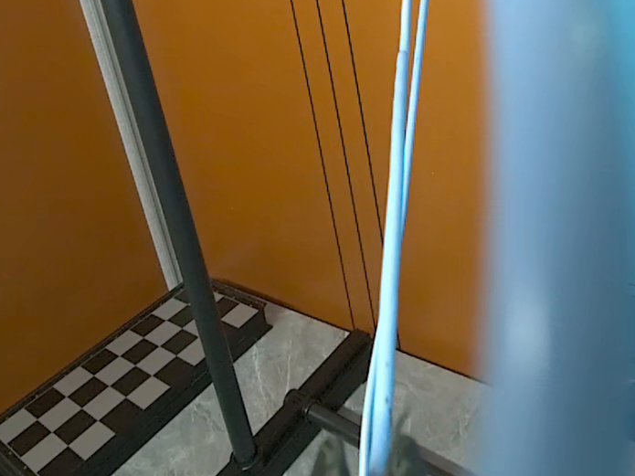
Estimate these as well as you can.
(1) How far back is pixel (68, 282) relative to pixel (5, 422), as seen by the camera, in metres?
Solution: 0.13 meters
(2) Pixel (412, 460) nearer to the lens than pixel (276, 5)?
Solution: yes
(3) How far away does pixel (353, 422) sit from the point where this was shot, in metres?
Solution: 0.67 meters
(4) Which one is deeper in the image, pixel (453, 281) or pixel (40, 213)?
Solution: pixel (40, 213)
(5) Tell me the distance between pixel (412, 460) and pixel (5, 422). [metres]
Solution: 0.80 meters
